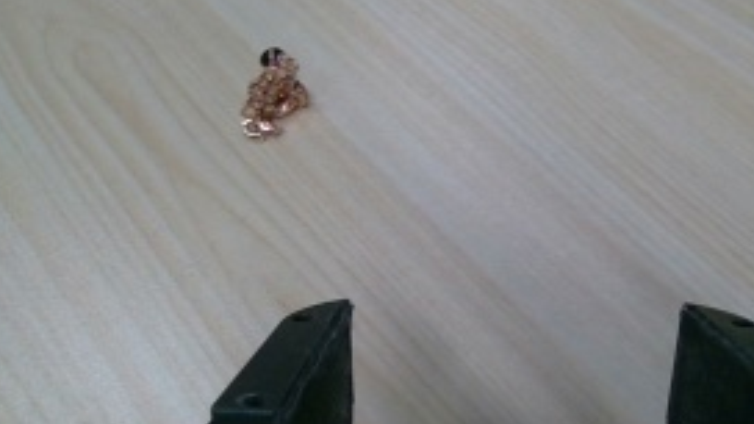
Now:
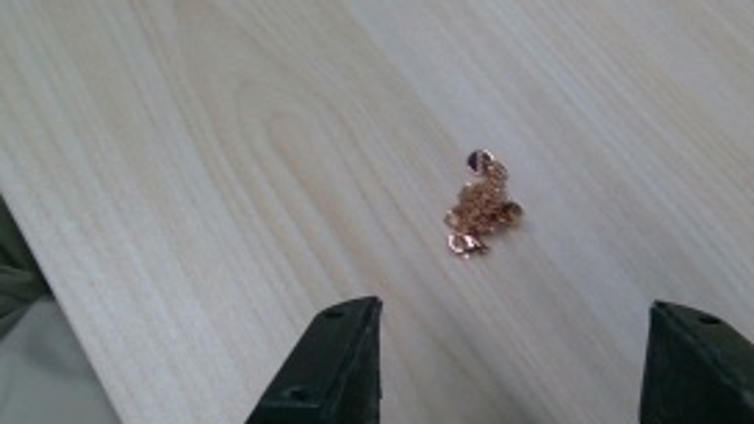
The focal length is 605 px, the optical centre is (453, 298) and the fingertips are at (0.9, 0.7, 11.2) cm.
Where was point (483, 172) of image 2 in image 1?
[274, 66]
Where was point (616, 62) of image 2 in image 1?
out of view
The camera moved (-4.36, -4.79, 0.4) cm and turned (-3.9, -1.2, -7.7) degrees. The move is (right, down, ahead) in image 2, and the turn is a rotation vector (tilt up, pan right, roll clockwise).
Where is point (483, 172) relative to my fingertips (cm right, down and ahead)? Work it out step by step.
Match in image 1: (274, 66)
Lens distortion: small
Corrected for the turn = (274, 66) rotated by (3.9, 1.2, 7.7) degrees = (319, -3)
Shift in y = -3 - 172 = -175 px
Pixels from centre = -3 - 298 = -301 px
Depth = (focal length × move down - pixels from centre × move ahead) / shift = (605 × (-4.79) - (-301) × 0.4) / (-175) = (-2897.95 - (-120.4)) / (-175) = -2777.55 / (-175) = 15.9 cm
Right of the camera = (x - centre x) × depth / focal length = (483 - 453) × 15.9 / 605 = 0.8 cm
Down from the camera = (y - centre y) × depth / focal length = (172 - 298) × 15.9 / 605 = -3.3 cm
From the fingertips = (right, down, depth) - fingertips = (0.8, -3.3, 15.9) - (0.9, 0.7, 11.2) = (-0.1, -4.0, 4.7) cm
Between the fingers? no
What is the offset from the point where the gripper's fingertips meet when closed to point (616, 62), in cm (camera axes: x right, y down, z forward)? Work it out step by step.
Match in image 1: out of view, so can't triangulate
Depth by eye ≈ 16.4 cm
Right of the camera = (x - centre x) × depth / focal length = (616 - 453) × 16.4 / 605 = 4.4 cm
Down from the camera = (y - centre y) × depth / focal length = (62 - 298) × 16.4 / 605 = -6.4 cm
From the fingertips = (right, down, depth) - fingertips = (4.4, -6.4, 16.4) - (0.9, 0.7, 11.2) = (3.5, -7.1, 5.2) cm
Between the fingers? no
